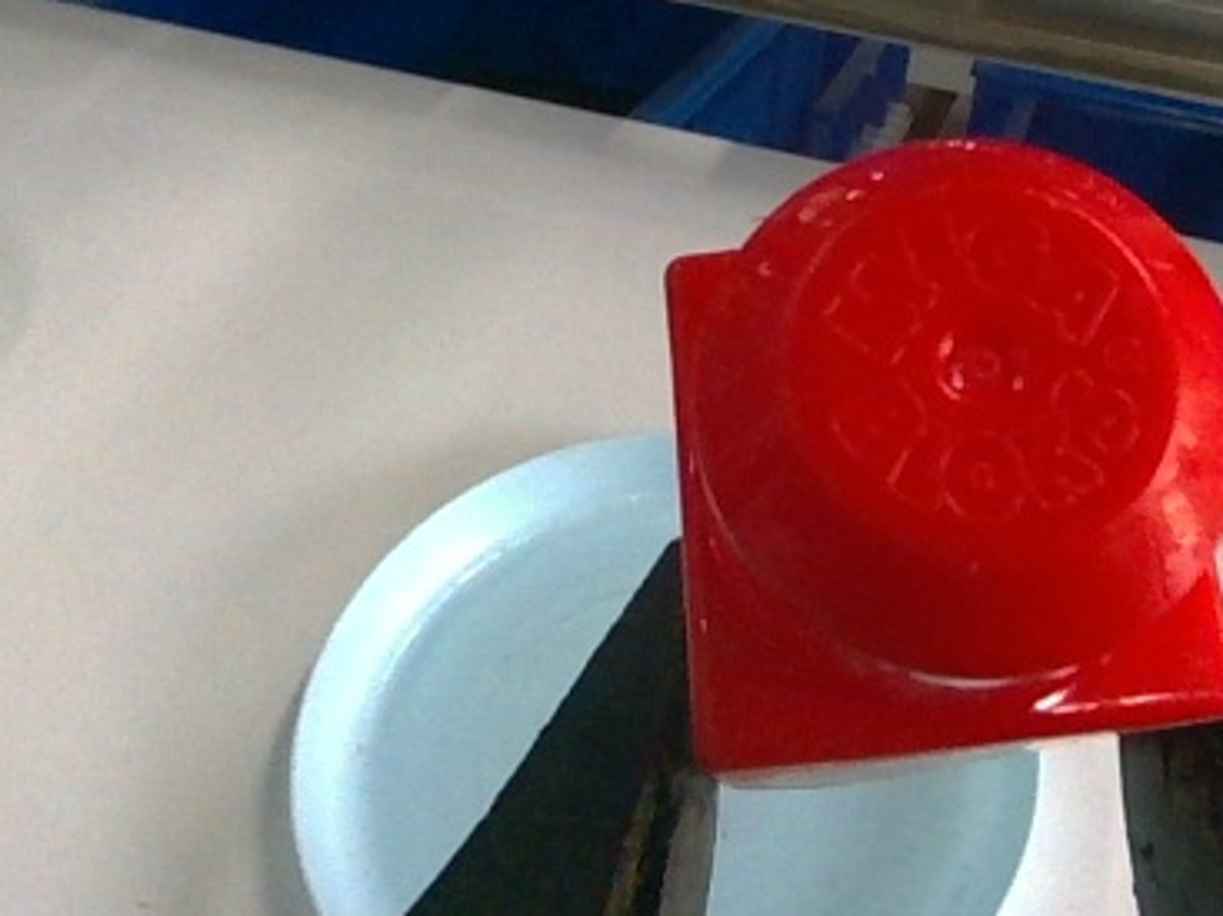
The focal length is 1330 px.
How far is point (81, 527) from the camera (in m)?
0.386
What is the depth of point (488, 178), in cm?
53.1
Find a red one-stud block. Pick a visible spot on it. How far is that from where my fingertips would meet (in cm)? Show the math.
Where the fingertips would meet: pixel (907, 579), depth ~ 10.1 cm
Red one-stud block: pixel (964, 414), depth ~ 6.7 cm
Ahead = object depth - fingertip depth = 6.7 - 10.1 = -3.4 cm
Right of the fingertips ~ 0.0 cm
Down from the fingertips ~ -1.6 cm
Total distance = sqrt(ahead**2 + right**2 + down**2) = sqrt((-3.4)**2 + 0.0**2 + (-1.6)**2) = 3.8 cm
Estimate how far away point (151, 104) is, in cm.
55.9
